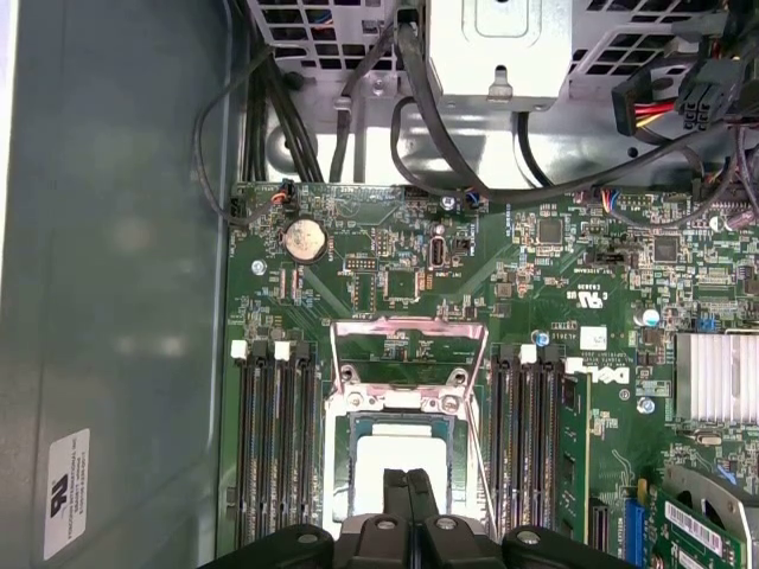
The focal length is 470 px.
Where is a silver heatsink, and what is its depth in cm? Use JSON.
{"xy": [718, 366], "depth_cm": 22.2}
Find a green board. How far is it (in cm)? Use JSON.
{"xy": [557, 269], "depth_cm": 23.5}
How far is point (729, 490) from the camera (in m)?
0.17
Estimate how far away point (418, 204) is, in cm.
23.8
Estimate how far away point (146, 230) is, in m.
0.16
